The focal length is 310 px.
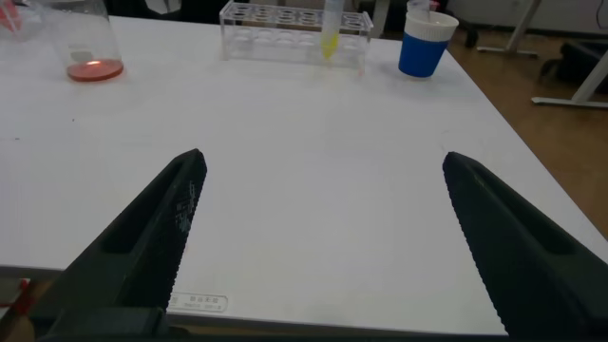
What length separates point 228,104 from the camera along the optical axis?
0.416m

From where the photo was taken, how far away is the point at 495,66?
2.475 m

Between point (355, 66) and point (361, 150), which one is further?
point (355, 66)

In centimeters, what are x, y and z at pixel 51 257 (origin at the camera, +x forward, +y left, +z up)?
(23.8, 19.5, -6.5)

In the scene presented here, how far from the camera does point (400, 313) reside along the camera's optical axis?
228 mm

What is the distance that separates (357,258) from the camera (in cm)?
25.9

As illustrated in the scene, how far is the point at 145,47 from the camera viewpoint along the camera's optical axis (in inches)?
20.92

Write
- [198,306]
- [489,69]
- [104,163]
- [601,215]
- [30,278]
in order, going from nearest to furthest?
[198,306] → [30,278] → [104,163] → [601,215] → [489,69]

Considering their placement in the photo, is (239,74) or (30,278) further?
(239,74)

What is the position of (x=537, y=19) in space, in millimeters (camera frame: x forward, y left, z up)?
(3137, -2422, 1594)

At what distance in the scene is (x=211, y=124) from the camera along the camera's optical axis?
37.9cm

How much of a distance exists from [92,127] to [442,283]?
1.316 feet

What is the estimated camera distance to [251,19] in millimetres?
491

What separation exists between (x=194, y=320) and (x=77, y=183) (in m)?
0.185

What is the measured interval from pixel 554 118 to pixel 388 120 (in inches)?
83.83

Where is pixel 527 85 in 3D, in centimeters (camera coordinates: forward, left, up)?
(224.8, -166.5, 65.2)

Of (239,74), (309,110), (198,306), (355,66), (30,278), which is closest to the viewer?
(198,306)

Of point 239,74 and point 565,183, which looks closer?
point 239,74

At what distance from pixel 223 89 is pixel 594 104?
2622mm

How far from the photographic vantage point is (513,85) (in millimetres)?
2229

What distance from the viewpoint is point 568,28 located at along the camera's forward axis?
3.194m

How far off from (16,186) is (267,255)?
247 mm

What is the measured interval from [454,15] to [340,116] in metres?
3.386
